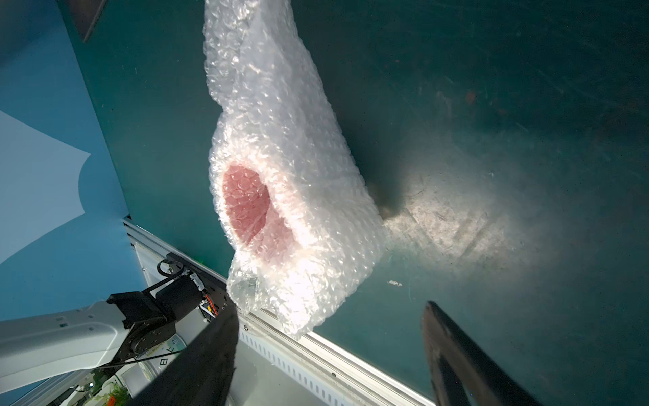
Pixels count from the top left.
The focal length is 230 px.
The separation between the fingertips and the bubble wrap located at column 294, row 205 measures 6.2 centimetres.
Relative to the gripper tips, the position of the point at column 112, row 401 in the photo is lower.
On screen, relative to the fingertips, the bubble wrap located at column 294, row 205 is higher.
